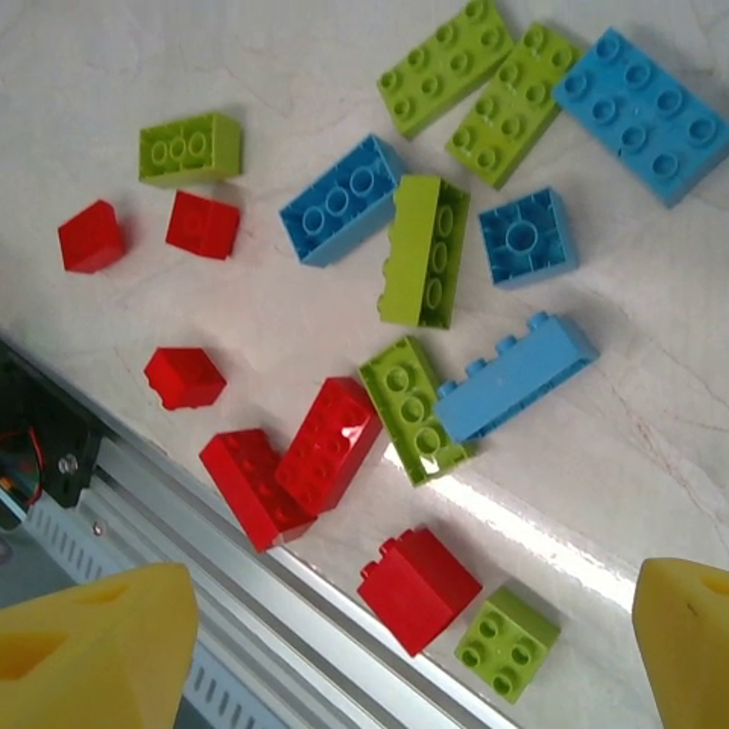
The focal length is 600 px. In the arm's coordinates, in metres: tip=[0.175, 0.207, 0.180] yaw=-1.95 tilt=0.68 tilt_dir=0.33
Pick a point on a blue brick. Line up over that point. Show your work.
Blue brick: pixel (628, 102)
Where the gripper would land: (607, 462)
Error right in the image ≈ 0.015 m
Error up in the image ≈ 0.137 m
Image right, in the arm's axes = (cos(yaw), sin(yaw)) = (cos(-1.95), sin(-1.95)) = (-0.370, -0.929)
Image up, in the arm's axes = (-sin(yaw), cos(yaw)) = (0.929, -0.370)
Move = error right · image right + error up · image up = 0.015 · (-0.370, -0.929) + 0.137 · (0.929, -0.370) = (0.122, -0.065) m
New position = tip + move = (0.175, 0.207) + (0.122, -0.065) = (0.297, 0.142) m
Distance to move = √(0.122² + (-0.065)²) = 0.138 m
Already lined up (within 0.02 m)? 0.138 ≥ 0.02, so no
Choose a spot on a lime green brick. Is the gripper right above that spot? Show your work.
Lime green brick: pixel (192, 151)
Where the gripper would land: (607, 462)
Error right in the image ≈ -0.215 m
Error up in the image ≈ 0.166 m
Image right, in the arm's axes = (cos(yaw), sin(yaw)) = (cos(-1.95), sin(-1.95)) = (-0.370, -0.929)
Image up, in the arm's axes = (-sin(yaw), cos(yaw)) = (0.929, -0.370)
Move = error right · image right + error up · image up = -0.215 · (-0.370, -0.929) + 0.166 · (0.929, -0.370) = (0.234, 0.138) m
New position = tip + move = (0.175, 0.207) + (0.234, 0.138) = (0.409, 0.345) m
Distance to move = √(0.234² + 0.138²) = 0.272 m
Lined up (within 0.02 m)? 0.272 ≥ 0.02, so no
